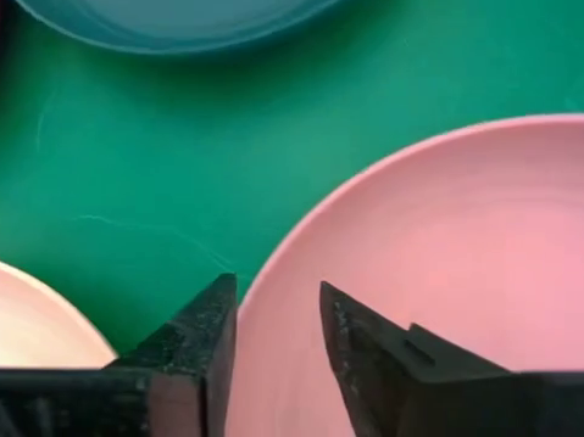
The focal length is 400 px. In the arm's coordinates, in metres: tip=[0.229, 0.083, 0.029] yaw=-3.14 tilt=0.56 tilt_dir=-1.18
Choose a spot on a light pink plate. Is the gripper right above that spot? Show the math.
Light pink plate: pixel (467, 236)
Going straight down, the gripper lands at: (282, 285)
Offset right in the image ~ 0.061 m
Offset up in the image ~ 0.017 m
Image right, in the arm's axes = (cos(yaw), sin(yaw)) = (cos(-3.14), sin(-3.14)) = (-1.000, -0.002)
Image up, in the arm's axes = (-sin(yaw), cos(yaw)) = (0.002, -1.000)
Move = offset right * image right + offset up * image up = 0.061 * (-1.000, -0.002) + 0.017 * (0.002, -1.000) = (-0.061, -0.017) m
Goal = tip + move = (0.229, 0.083) + (-0.061, -0.017) = (0.168, 0.066) m
Length of the move = sqrt((-0.061)**2 + (-0.017)**2) = 0.063 m
Lined up (within 0.02 m)? 0.063 >= 0.02, so no
